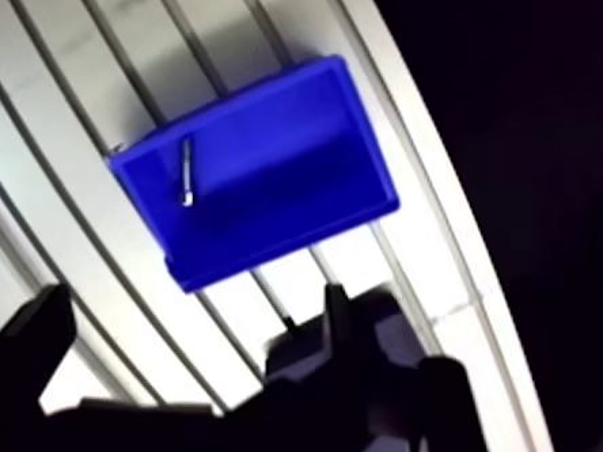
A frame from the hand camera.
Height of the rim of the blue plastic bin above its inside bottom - 0.070 metres
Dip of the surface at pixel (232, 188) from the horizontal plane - 4 degrees
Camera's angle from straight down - 22 degrees
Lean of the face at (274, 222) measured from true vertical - 7 degrees
